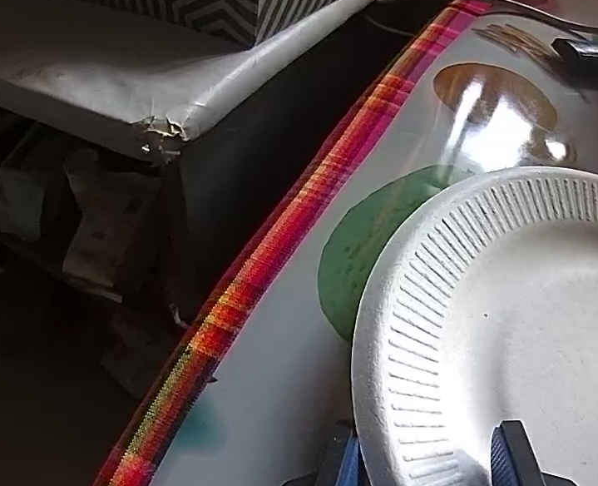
Checking: how far is pixel 426,32 from my camera right now? Answer in mm.
~278 mm.

I'd like the distance from the camera to pixel 384,314. Answer in mm.
~128 mm.

Would you say pixel 54,103 or pixel 387,184 is farther from the camera?
Pixel 54,103.

Give an estimate of the distance between pixel 522,349 and pixel 80,429. Answer in mm.
~720 mm.

Would pixel 147,478 be more than 50 mm from the camera in this shot? (yes/no)
Yes.

distance from pixel 384,314 to pixel 387,184? Answer in mm.
~74 mm.

